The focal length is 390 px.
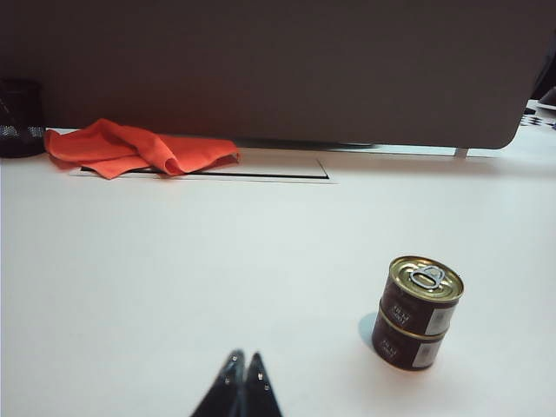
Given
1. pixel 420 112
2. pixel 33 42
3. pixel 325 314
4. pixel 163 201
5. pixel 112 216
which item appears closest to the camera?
pixel 325 314

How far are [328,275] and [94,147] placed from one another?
46.2cm

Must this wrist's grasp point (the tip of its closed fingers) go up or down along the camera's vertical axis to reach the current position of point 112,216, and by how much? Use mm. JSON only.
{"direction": "up", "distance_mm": 29}

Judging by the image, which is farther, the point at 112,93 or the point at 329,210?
the point at 112,93

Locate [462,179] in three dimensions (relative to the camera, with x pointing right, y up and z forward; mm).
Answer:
(313, 53, 700)

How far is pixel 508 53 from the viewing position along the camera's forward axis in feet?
2.329

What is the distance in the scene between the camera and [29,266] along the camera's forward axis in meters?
0.379

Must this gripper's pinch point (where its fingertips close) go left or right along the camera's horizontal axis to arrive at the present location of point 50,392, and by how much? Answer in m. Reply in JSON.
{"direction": "left", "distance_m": 0.148}

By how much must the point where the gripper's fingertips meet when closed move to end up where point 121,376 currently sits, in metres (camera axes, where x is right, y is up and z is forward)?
(-0.107, -0.081, 0.187)

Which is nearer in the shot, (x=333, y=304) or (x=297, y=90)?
(x=333, y=304)

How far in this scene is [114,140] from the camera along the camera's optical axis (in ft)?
2.153

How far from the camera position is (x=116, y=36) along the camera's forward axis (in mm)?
613

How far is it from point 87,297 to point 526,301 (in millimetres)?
422

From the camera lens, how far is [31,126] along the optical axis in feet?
2.016

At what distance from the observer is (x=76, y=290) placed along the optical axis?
1.166 feet

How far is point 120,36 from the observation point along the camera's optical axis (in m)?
0.615

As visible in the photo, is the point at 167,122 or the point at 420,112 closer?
the point at 167,122

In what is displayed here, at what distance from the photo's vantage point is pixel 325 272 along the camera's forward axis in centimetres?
41.4

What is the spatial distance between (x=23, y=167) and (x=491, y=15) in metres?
0.783

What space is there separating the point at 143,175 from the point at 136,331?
32.0 centimetres

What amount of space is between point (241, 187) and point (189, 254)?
0.618 feet

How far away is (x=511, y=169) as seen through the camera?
77.7 centimetres

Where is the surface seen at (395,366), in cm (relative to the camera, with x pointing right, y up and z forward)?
(8.6, -12.3, 31.0)

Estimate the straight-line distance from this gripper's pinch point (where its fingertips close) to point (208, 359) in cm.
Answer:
22.5

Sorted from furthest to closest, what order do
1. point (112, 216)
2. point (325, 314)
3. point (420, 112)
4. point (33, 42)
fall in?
point (420, 112) → point (33, 42) → point (112, 216) → point (325, 314)

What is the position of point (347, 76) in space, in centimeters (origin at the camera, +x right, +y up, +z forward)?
(10.8, 23.4, 69.1)

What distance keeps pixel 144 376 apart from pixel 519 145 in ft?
3.154
